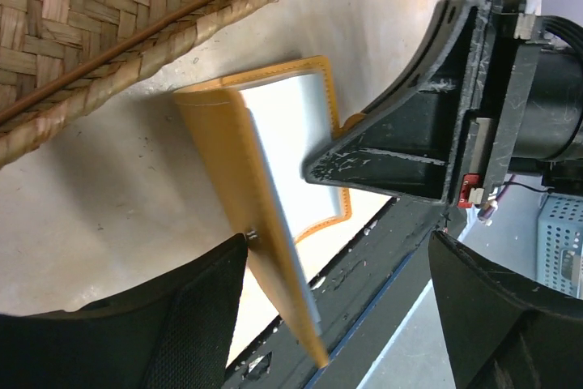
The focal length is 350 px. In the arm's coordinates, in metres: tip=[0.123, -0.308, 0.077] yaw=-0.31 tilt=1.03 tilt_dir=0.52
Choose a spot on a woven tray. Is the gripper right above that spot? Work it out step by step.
Woven tray: pixel (75, 48)
Where the gripper would land: (250, 214)
Offset right in the image ≈ -0.073 m
Offset up in the image ≈ 0.074 m
Image right, in the arm's axes = (cos(yaw), sin(yaw)) = (cos(-0.31), sin(-0.31)) = (0.952, -0.305)
Image up, in the arm's axes = (-sin(yaw), cos(yaw)) = (0.305, 0.952)
Move = offset right × image right + offset up × image up = -0.073 × (0.952, -0.305) + 0.074 × (0.305, 0.952) = (-0.047, 0.093) m
Goal = tip + move = (0.123, -0.308) + (-0.047, 0.093) = (0.076, -0.215) m
Distance to move = √((-0.047)² + 0.093²) = 0.104 m
Lined up (within 0.02 m)? 0.104 ≥ 0.02, so no
